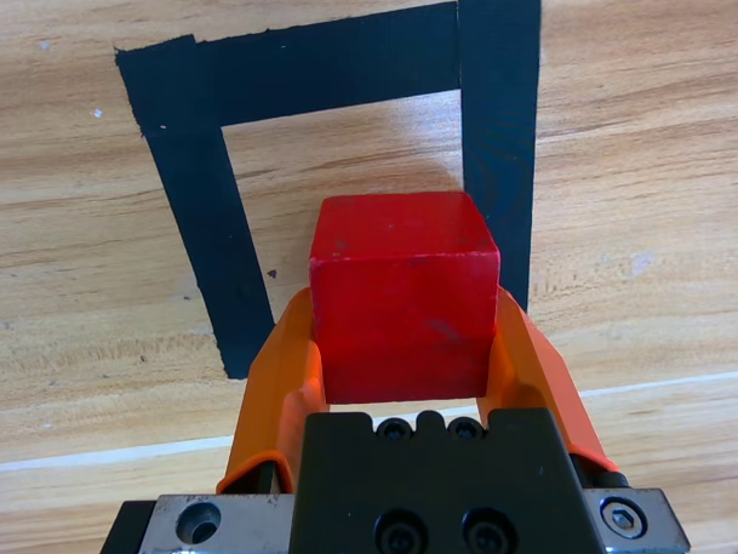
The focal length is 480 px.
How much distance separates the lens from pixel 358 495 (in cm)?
6.7

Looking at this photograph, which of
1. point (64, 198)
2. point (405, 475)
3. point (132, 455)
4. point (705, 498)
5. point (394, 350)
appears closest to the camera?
point (405, 475)

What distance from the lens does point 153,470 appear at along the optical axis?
18.4cm

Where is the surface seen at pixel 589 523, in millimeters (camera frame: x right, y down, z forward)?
(29, 32, 62)

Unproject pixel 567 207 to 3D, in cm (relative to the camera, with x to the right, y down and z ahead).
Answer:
(5.8, -2.0, 13.8)

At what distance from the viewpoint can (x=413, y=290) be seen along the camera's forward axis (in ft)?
0.334

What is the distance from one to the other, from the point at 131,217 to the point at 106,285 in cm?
2.5

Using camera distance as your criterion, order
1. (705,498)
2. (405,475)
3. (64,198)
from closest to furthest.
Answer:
(405,475), (64,198), (705,498)

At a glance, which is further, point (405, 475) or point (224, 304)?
point (224, 304)

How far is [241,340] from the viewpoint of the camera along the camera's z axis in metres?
0.156

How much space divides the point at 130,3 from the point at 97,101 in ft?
0.083

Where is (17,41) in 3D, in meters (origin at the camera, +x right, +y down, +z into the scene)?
(-0.083, -0.056, 0.111)

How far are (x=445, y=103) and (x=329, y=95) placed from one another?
3.0cm

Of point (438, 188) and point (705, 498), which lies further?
point (705, 498)

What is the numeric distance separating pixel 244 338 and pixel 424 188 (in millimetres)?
75

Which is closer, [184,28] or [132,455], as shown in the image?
[184,28]

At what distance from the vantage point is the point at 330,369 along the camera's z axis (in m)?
0.113

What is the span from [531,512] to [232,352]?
11.6 centimetres

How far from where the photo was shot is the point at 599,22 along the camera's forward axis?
114mm

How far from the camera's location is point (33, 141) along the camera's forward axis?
0.401ft

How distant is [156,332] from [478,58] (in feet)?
0.409

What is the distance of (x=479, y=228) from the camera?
0.108 metres

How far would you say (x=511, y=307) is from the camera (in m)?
0.117
